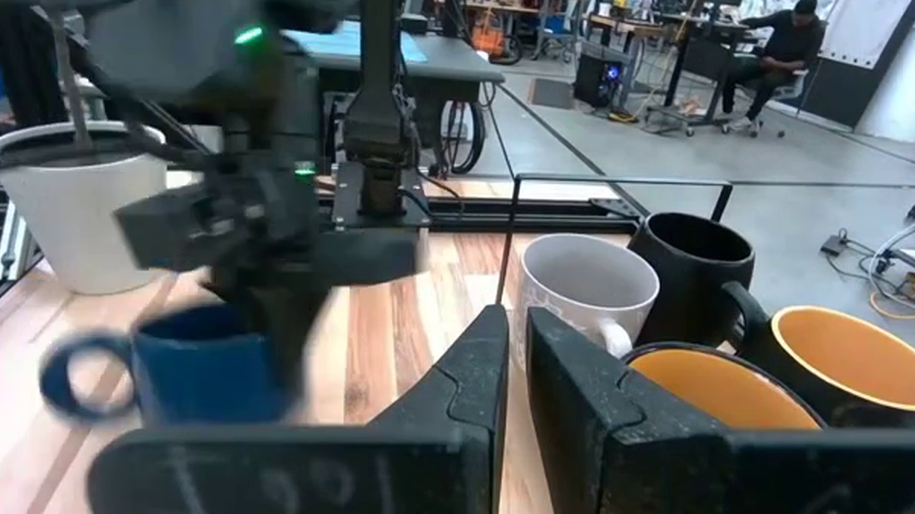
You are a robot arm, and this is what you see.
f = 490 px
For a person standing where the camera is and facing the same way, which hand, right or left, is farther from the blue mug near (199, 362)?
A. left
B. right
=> B.
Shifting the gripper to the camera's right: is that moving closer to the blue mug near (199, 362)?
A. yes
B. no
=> B.
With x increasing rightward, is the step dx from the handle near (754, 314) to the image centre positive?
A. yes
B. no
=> B.
